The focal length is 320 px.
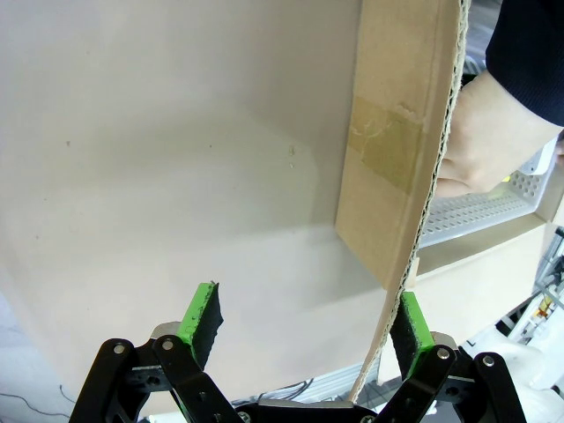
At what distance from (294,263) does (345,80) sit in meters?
0.201

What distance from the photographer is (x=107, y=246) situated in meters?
0.263

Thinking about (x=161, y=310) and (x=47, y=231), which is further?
(x=161, y=310)

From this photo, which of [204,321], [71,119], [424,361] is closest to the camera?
[424,361]

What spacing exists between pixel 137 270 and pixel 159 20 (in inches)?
8.75

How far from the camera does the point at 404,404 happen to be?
0.073 meters

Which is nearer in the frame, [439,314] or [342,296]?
[439,314]

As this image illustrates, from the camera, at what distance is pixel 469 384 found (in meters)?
0.085

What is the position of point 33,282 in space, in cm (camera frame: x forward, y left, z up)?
(24.9, 25.1, -6.7)

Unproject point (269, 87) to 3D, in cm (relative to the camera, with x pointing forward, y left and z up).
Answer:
(24.4, 1.1, 10.3)

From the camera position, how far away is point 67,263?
0.255 meters

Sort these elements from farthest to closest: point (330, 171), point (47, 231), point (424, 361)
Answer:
point (330, 171)
point (47, 231)
point (424, 361)

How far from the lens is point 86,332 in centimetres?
30.2

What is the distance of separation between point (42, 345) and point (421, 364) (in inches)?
15.99

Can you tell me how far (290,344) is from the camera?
1.440 ft

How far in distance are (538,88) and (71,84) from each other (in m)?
0.315

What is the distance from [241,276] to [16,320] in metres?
0.275

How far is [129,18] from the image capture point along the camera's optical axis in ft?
0.584

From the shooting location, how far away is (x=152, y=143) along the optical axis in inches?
9.21

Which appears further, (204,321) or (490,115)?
(490,115)

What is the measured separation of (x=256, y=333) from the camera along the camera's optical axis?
39.7 cm

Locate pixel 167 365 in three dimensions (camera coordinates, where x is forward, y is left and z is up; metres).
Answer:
(0.091, 0.037, -0.048)

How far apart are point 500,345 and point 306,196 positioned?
2.560ft
